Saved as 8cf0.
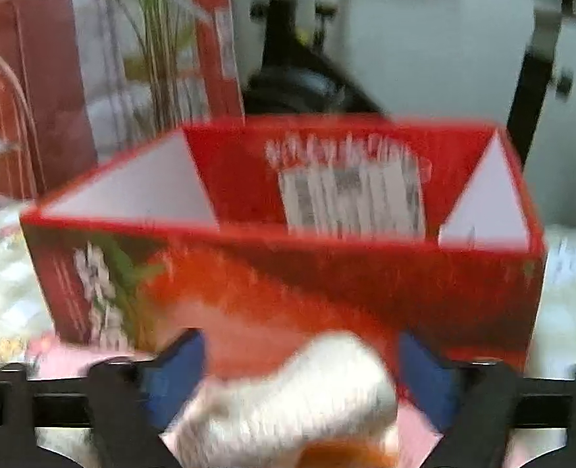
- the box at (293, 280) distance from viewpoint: 0.237 m
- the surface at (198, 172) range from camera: 0.492 m
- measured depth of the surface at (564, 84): 0.804 m
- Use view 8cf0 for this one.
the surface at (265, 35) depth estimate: 1.105 m
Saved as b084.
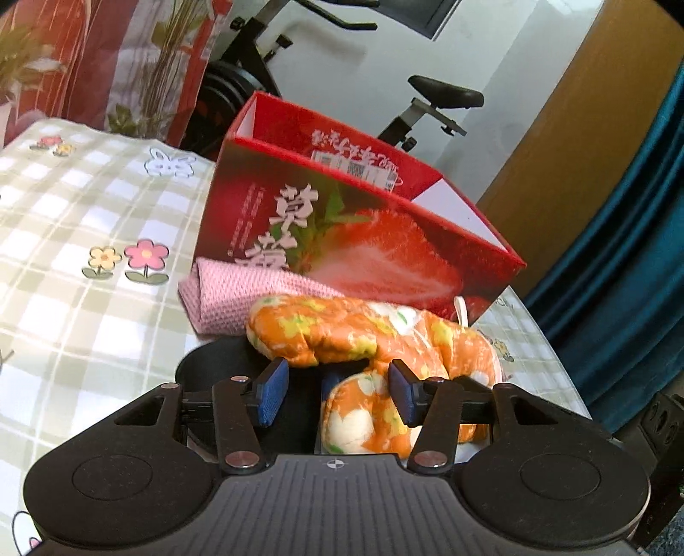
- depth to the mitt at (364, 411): 0.142 m
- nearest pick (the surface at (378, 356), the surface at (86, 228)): The surface at (378, 356)
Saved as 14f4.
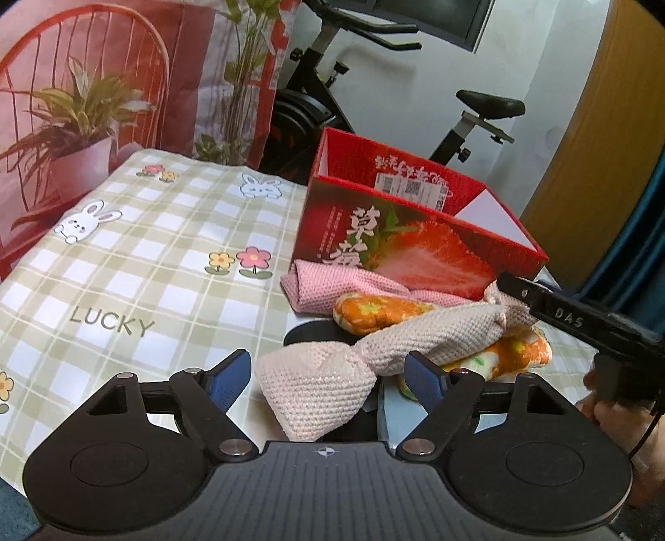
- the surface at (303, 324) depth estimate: 0.294 m
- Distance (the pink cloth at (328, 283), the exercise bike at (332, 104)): 0.937 m
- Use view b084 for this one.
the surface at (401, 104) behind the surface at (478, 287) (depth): 0.804 m
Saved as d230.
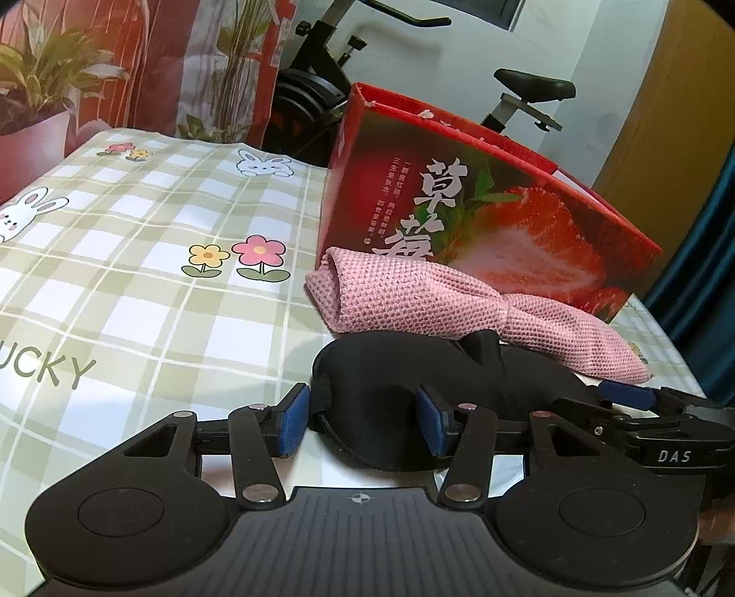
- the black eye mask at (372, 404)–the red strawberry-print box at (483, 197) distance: 0.151 m
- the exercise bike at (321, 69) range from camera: 0.844 m
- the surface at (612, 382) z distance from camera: 0.230 m
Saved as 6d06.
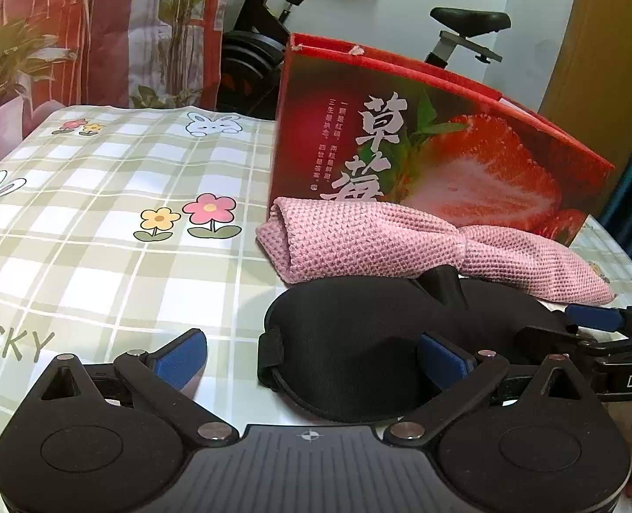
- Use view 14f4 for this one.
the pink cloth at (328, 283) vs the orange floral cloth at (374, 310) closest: The orange floral cloth
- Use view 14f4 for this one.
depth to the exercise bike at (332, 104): 0.998 m
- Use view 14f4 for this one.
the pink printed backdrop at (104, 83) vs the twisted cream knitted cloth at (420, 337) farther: The pink printed backdrop
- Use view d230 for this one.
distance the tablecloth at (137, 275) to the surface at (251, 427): 0.170 m
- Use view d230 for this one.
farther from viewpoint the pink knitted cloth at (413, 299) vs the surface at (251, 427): The pink knitted cloth at (413, 299)
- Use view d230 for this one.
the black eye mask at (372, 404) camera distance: 0.150 m
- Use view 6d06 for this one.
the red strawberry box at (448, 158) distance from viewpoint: 0.203 m
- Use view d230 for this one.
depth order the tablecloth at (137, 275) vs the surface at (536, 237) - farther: The surface at (536, 237)
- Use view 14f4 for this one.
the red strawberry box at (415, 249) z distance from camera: 0.326 m
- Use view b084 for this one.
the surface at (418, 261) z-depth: 0.271 m
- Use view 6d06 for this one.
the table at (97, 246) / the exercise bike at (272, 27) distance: 0.952 m
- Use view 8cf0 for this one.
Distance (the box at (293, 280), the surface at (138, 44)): 0.754 m
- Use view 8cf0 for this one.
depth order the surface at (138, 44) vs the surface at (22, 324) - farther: The surface at (138, 44)
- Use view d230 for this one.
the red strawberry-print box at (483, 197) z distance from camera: 0.209 m
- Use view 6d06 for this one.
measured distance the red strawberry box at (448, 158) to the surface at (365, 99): 0.071 m
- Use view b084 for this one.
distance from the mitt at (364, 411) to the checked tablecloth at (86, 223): 0.291 m
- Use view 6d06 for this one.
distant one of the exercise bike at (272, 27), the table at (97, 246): The exercise bike
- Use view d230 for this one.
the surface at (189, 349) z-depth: 0.170 m
